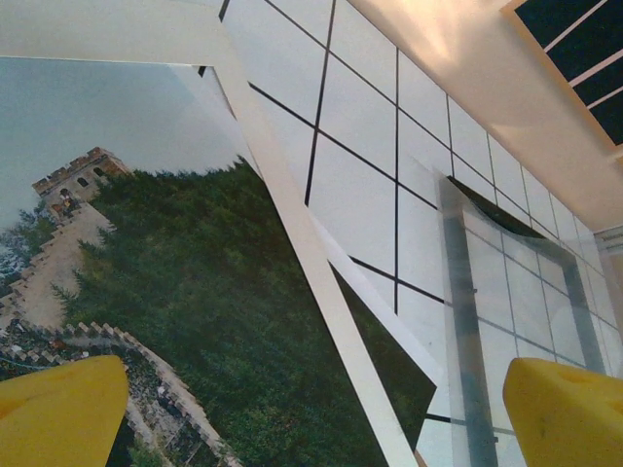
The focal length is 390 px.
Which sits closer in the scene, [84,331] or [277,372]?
[84,331]

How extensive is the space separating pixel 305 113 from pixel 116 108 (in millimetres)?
148

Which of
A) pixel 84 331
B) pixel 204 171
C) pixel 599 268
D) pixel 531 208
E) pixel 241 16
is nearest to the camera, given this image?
pixel 84 331

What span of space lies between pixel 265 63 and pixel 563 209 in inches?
24.60

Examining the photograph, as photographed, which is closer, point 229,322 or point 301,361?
point 229,322

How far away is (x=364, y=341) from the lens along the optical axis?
27.2 cm

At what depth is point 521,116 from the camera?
536mm

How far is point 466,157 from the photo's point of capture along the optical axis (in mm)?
486

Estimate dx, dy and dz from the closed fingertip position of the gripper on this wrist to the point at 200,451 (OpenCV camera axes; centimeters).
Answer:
(-5.4, 6.9, 8.8)

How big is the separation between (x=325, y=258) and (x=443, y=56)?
0.340 meters

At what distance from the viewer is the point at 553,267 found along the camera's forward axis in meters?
0.561

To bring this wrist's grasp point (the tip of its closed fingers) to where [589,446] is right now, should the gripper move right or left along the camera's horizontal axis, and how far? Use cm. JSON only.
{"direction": "right", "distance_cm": 4.8}

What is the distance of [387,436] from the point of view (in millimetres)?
258

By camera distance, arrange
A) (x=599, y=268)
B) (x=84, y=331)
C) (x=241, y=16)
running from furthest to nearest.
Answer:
1. (x=599, y=268)
2. (x=241, y=16)
3. (x=84, y=331)

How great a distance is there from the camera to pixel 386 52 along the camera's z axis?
43.6 centimetres

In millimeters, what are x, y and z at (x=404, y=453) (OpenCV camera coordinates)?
(65, 150, 262)

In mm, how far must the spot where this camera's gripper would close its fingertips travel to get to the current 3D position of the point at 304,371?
147

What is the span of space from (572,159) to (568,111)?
0.364ft

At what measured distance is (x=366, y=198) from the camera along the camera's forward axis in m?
0.329

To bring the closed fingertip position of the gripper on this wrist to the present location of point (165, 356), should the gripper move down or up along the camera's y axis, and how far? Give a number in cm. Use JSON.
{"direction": "down", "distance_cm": 2.4}

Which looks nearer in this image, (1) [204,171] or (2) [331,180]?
(1) [204,171]

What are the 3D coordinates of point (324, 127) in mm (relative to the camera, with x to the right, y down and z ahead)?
(13, -90, 323)

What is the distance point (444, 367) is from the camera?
0.324 m

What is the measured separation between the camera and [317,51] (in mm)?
351

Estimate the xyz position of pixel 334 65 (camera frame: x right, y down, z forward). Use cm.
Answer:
(2.3, -16.0, 36.0)

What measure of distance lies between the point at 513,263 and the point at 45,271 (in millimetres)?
482

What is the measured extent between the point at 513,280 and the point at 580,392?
0.435 metres
